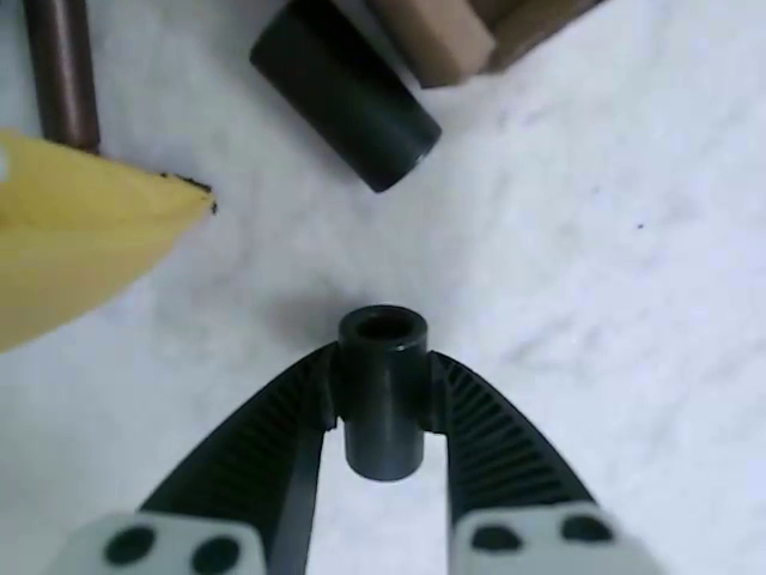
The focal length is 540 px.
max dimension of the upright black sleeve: 0.037 metres
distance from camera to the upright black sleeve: 0.110 metres
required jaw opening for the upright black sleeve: 0.018 metres
